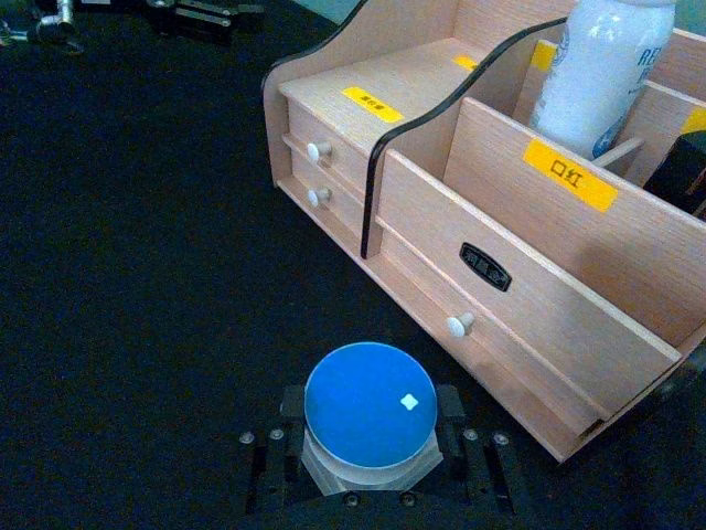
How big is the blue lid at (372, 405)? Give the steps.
Real span ≈ 4.6 cm
Edge pixels: (305, 405), (436, 405)
Span in the image = 436 − 305 = 131 px
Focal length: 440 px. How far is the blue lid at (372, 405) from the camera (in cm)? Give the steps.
Depth = focal length × real span ÷ span in the image = 440 × 4.6 ÷ 131 = 15.5 cm
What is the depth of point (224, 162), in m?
0.37
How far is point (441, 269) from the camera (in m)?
0.24
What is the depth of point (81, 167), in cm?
35.3
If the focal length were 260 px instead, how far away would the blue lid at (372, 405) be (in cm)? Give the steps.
Depth = focal length × real span ÷ span in the image = 260 × 4.6 ÷ 131 = 9.1 cm
